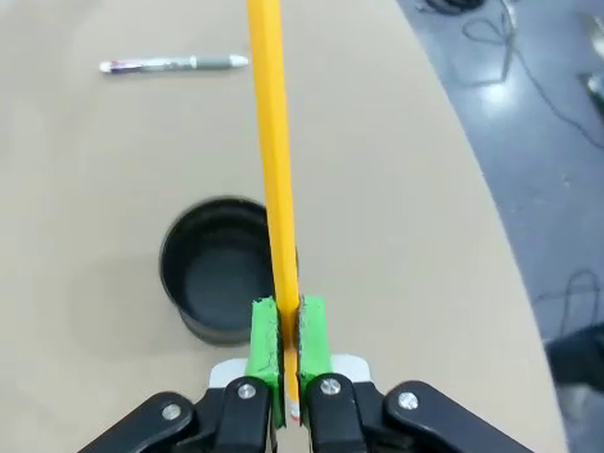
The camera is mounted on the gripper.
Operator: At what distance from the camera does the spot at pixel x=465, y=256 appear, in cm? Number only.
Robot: 40.2
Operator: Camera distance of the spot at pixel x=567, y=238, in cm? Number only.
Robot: 149.0
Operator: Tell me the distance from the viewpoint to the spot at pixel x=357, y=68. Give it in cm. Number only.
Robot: 45.4
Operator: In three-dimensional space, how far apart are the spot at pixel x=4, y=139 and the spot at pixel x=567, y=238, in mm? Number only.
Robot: 1669
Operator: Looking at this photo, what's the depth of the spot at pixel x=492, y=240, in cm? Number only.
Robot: 41.2
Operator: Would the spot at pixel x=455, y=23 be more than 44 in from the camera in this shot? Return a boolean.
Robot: True
